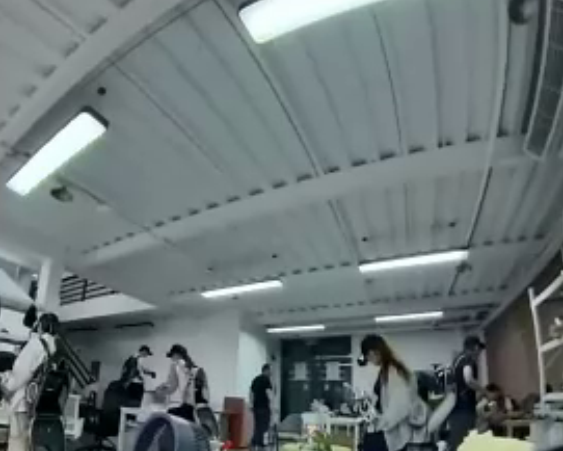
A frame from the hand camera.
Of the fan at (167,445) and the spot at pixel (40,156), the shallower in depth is the fan at (167,445).
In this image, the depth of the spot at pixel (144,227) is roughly 3.5 m.
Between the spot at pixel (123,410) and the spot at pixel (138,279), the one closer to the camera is the spot at pixel (123,410).
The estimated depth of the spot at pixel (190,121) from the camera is 2.3 m.
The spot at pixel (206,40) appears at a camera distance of 1.8 m.
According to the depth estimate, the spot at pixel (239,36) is 1.8 m from the camera.
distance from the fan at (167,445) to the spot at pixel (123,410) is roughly 3.6 m
